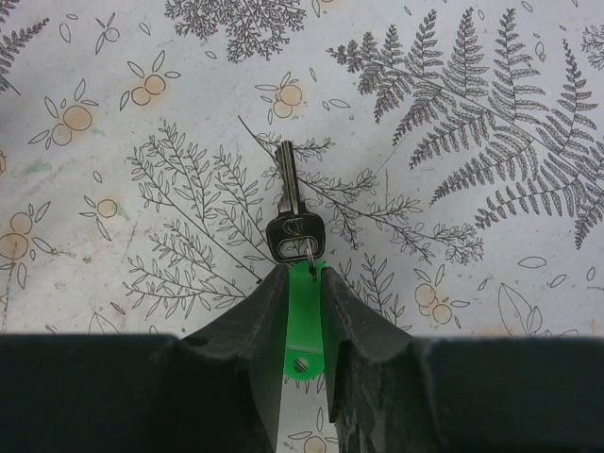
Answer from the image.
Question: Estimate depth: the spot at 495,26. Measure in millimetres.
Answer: 170 millimetres

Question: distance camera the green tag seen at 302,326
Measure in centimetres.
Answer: 14 centimetres

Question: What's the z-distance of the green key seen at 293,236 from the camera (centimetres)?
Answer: 15 centimetres

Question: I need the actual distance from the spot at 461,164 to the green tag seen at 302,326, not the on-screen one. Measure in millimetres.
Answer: 98 millimetres

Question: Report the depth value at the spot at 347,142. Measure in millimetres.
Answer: 162 millimetres

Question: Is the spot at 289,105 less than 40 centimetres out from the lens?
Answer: Yes

